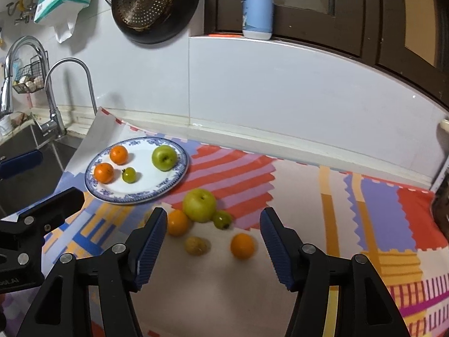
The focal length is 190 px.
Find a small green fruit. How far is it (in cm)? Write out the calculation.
Position in the image: (222, 219)
Edges: (214, 214), (230, 225)
Span in the image = sqrt((230 - 214)**2 + (225 - 214)**2) = 19 px
Real span ~ 2.7 cm
Distance from the camera = focal length * real span / span in the image = 190 * 2.7 / 19 = 27.0 cm
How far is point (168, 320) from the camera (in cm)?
15.4
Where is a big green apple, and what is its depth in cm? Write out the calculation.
Position in the image: (199, 202)
Edges: (199, 188), (199, 222)
Span in the image = 222 - 188 = 34 px
Real span ~ 4.7 cm
Distance from the camera = focal length * real span / span in the image = 190 * 4.7 / 34 = 26.3 cm
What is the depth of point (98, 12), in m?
0.340
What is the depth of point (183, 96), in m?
0.418
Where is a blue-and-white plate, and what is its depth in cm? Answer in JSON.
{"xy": [152, 183], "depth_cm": 34.2}
